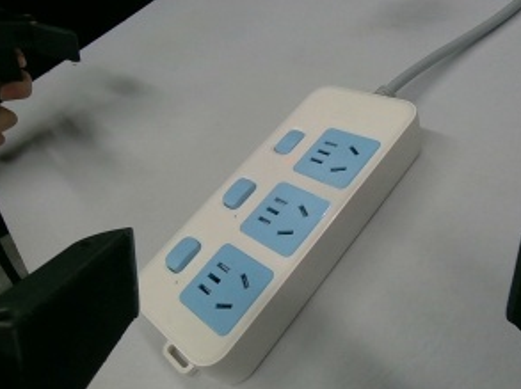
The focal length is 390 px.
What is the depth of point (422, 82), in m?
0.252
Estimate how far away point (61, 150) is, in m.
0.371
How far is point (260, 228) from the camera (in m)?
0.183
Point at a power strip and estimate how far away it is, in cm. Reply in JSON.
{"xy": [233, 276], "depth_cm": 17.1}
